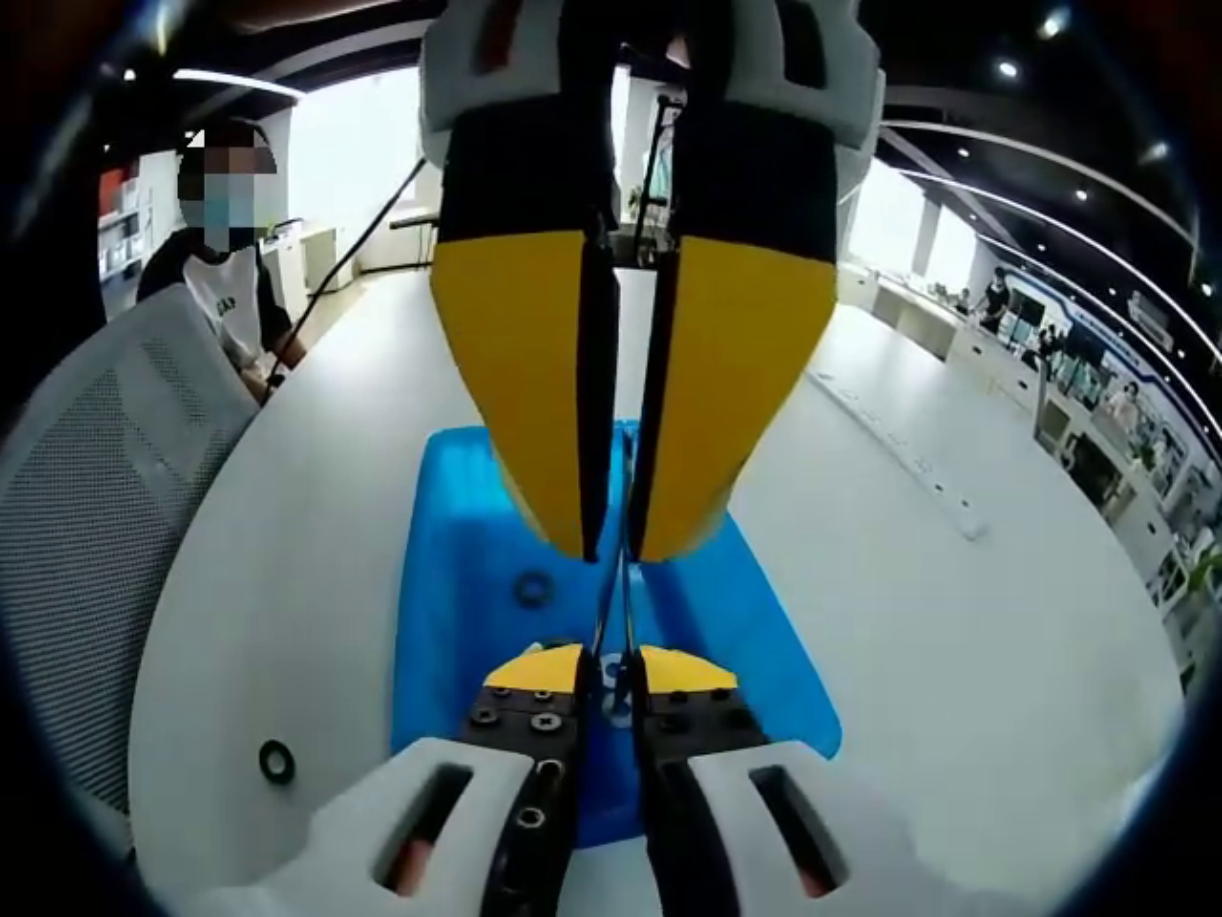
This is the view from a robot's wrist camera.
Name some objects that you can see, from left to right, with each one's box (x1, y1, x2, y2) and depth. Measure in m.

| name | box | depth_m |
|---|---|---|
| blue plastic tray | [391, 424, 842, 846] | 0.157 |
| black rubber ring | [514, 569, 554, 609] | 0.174 |
| white power strip | [806, 371, 987, 541] | 0.266 |

